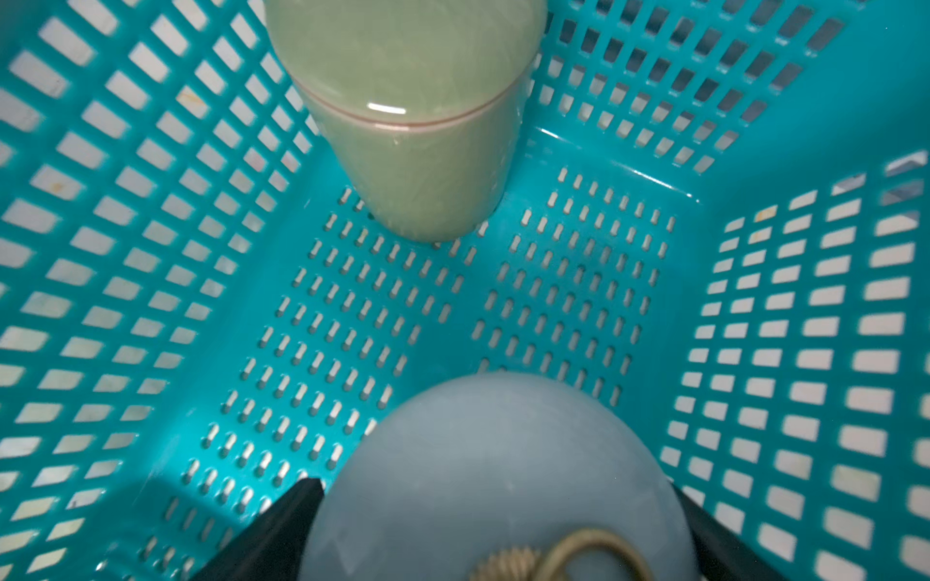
Counting only the direction the gripper points, the teal basket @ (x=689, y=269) is ahead of the jaw tips by 10.1cm.
To reach the teal basket, the hand has to go right.
To aim directly at the teal basket, the end effector must shift, in its own camera frame, up.
